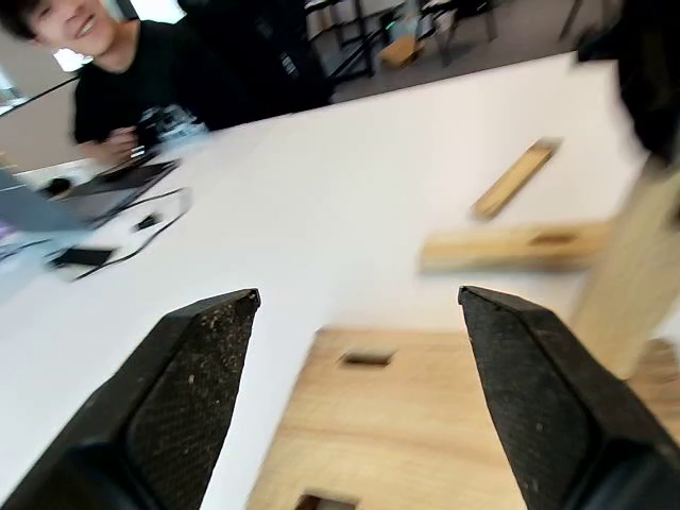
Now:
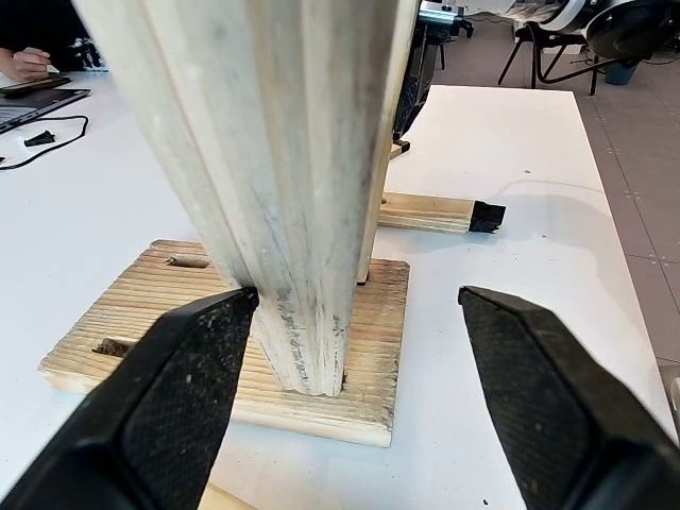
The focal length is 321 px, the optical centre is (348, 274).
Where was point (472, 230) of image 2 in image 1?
out of view
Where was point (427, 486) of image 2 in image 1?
out of view
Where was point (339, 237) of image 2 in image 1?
moved
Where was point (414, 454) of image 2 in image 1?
out of view
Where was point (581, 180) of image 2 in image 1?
out of view
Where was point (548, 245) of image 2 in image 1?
out of view
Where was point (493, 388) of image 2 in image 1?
on the gripper
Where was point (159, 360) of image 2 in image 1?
on the gripper
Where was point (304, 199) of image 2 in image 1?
moved
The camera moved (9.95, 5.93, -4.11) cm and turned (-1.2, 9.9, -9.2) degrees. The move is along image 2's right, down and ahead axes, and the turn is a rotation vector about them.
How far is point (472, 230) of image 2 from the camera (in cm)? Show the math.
Same point in image 1: out of view, so can't triangulate
Depth by eye ~ 31.9 cm
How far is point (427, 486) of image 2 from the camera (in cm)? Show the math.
Same point in image 1: out of view, so can't triangulate
Depth by eye ~ 16.9 cm
